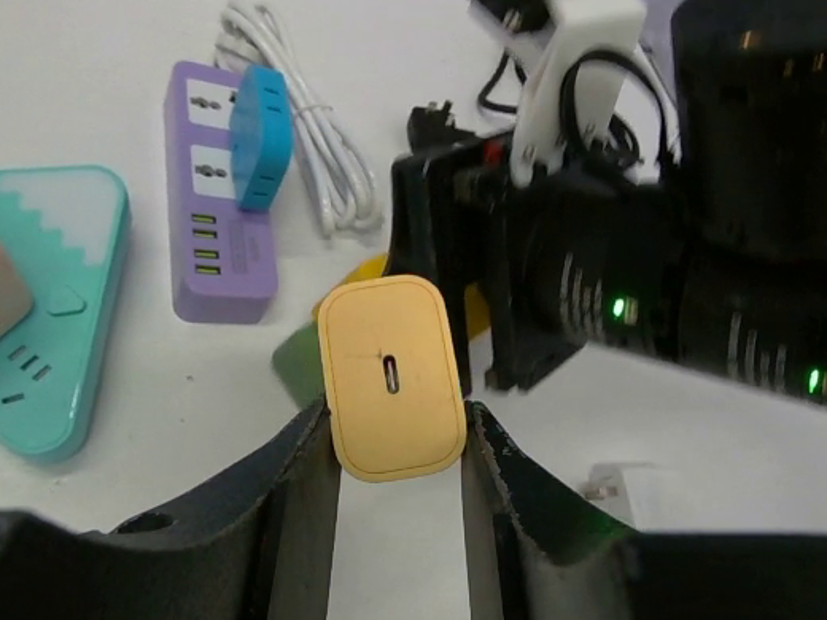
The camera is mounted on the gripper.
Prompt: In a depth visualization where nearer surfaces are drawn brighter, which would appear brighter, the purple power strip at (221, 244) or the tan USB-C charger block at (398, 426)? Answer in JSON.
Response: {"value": "the tan USB-C charger block"}

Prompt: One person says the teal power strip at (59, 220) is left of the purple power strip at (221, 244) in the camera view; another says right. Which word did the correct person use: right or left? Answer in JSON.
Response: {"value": "left"}

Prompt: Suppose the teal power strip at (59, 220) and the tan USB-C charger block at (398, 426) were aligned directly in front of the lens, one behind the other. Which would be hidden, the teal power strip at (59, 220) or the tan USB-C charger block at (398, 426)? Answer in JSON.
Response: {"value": "the teal power strip"}

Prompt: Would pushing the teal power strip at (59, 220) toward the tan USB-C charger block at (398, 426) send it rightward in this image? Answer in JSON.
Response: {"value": "yes"}

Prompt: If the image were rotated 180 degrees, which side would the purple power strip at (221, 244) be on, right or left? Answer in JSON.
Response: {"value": "right"}

